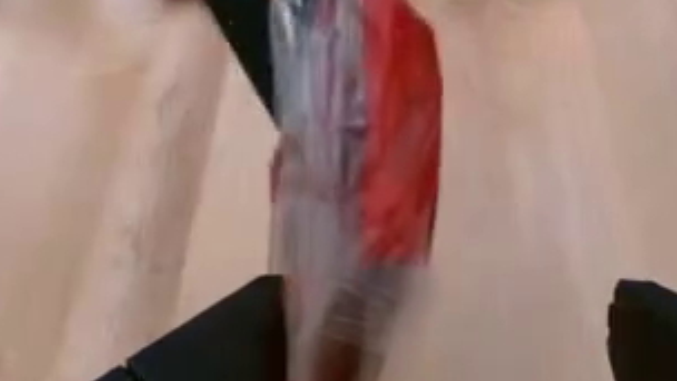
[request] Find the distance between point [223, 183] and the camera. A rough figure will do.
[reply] Around 34 centimeters.
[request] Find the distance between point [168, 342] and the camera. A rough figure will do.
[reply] Around 8 centimeters.
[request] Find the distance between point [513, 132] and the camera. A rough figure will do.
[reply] Around 32 centimeters.
